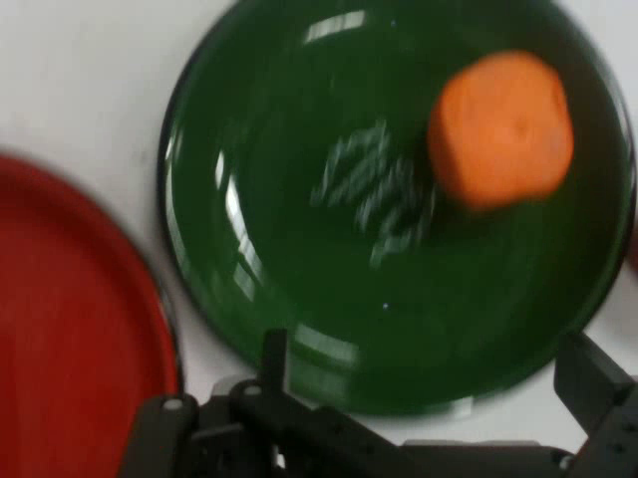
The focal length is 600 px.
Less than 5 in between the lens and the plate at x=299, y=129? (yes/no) No.
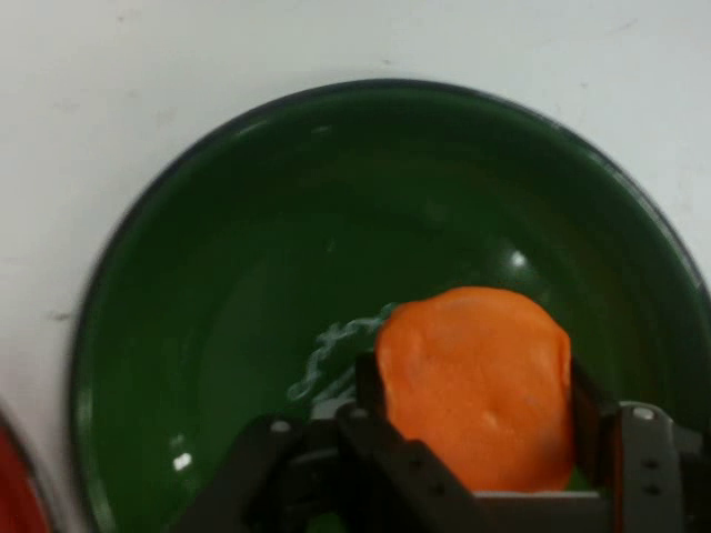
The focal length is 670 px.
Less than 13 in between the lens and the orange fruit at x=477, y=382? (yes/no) Yes.
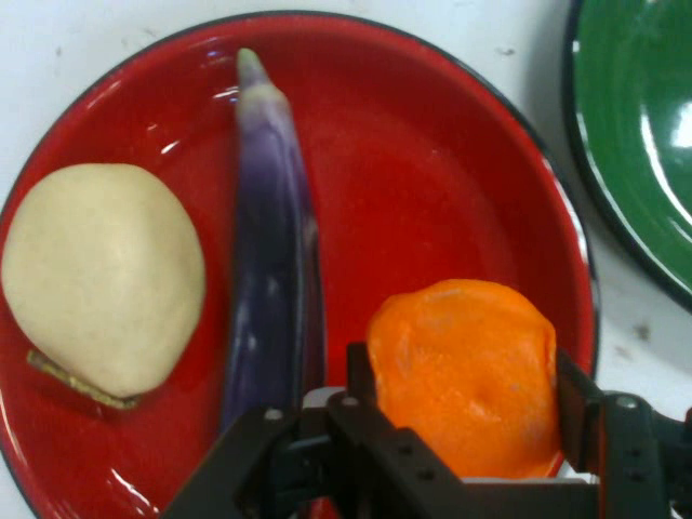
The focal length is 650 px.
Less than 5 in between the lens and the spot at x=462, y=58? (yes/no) No.
